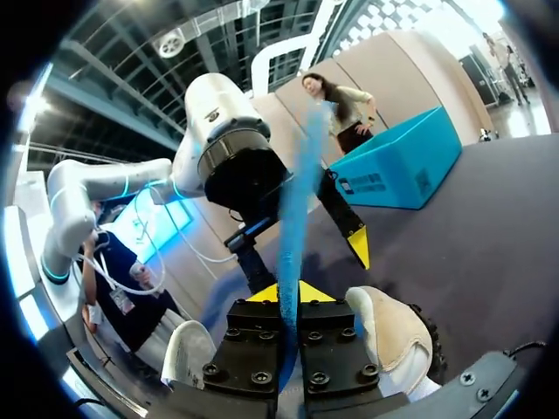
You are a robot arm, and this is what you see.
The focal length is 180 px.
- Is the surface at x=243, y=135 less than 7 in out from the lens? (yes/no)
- Yes
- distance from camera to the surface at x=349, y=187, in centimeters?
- Roughly 51.8 cm from the viewpoint.
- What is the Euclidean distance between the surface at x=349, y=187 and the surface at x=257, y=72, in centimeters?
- Roughly 545.5 cm.
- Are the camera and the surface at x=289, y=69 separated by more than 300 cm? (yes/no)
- Yes
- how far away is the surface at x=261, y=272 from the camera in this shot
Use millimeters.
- That's 177 mm.
